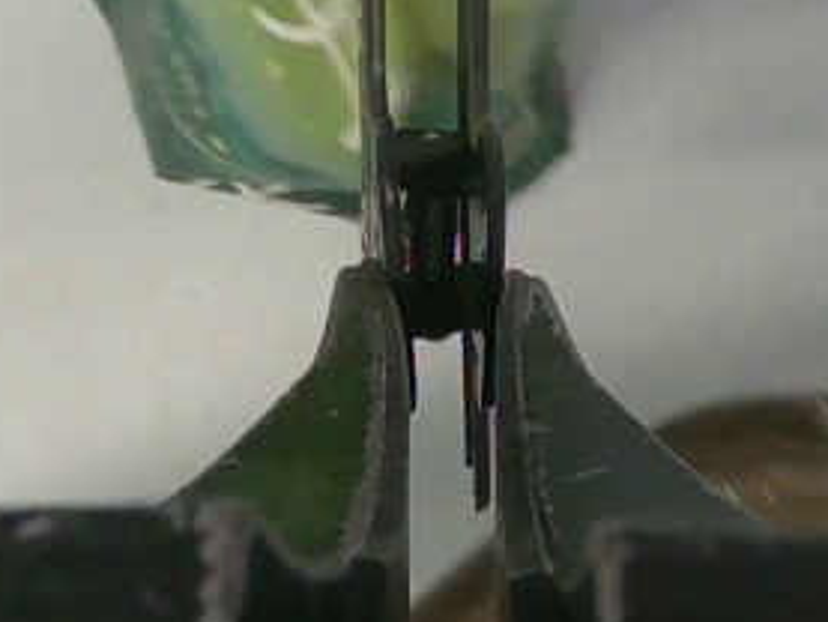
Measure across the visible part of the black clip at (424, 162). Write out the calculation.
Real size: about 1.7 cm
Edge pixels: (366, 164), (501, 160)
Size in pixels = sqrt((501 - 366)^2 + (164 - 160)^2) = 135 px
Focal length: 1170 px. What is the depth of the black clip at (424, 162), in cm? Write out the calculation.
Depth = focal length * real size / size in pixels = 1170 * 1.7 / 135 = 14.7 cm
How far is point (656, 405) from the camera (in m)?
0.357
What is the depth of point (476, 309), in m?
0.135
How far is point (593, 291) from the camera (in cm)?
36.2
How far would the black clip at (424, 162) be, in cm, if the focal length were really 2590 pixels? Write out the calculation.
Depth = focal length * real size / size in pixels = 2590 * 1.7 / 135 = 32.6 cm
